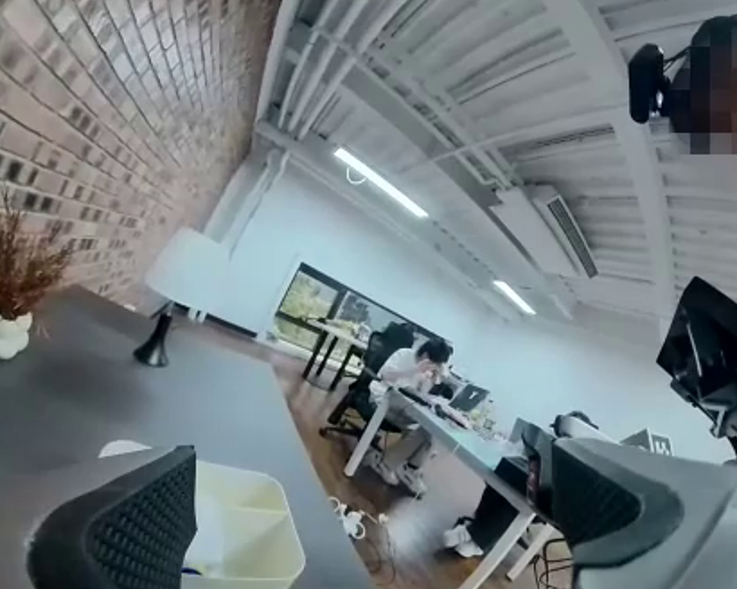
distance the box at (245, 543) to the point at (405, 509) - 1.90 m.
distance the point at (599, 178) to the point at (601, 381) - 3.34 m.
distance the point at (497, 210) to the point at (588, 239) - 1.27 m.
